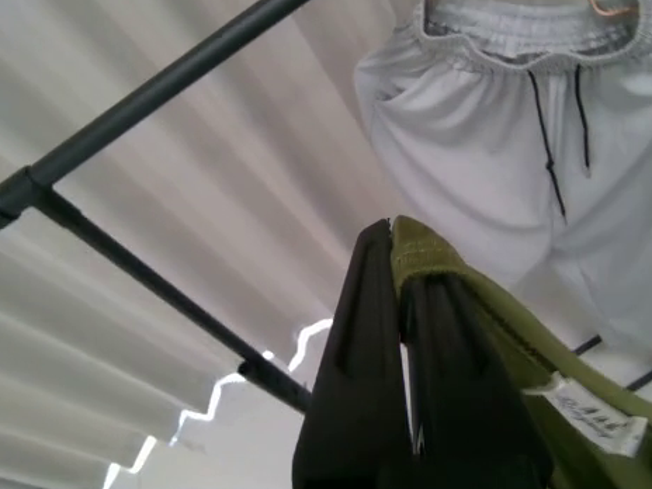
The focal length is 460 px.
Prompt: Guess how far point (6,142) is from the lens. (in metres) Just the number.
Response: 0.980

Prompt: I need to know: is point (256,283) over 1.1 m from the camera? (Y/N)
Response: Y

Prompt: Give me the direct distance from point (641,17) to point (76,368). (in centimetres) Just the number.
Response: 151.4

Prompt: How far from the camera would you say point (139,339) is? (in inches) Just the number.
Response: 54.7

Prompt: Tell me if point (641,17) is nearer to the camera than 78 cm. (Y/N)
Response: Y

